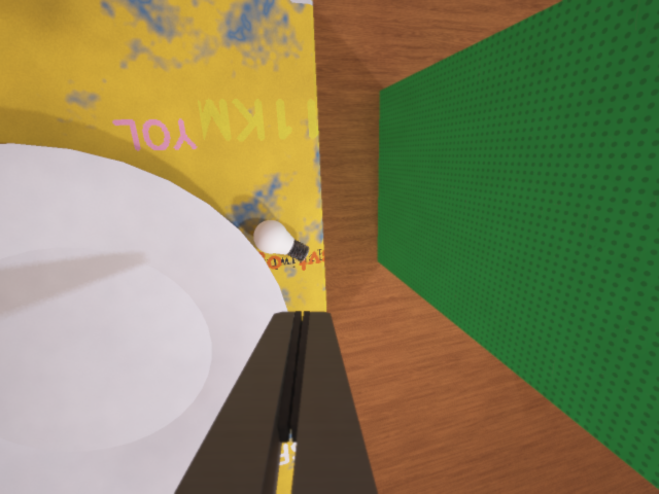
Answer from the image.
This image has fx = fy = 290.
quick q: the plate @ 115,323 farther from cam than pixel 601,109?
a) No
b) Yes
a
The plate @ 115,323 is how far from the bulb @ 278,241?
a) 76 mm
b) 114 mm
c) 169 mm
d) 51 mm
b
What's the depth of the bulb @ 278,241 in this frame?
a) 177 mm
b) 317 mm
a
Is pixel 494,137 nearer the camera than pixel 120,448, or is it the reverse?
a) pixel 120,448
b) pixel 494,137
a
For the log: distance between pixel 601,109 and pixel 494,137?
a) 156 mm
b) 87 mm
a
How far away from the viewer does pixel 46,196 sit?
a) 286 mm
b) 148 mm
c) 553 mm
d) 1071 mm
b
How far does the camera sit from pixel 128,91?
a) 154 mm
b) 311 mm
a
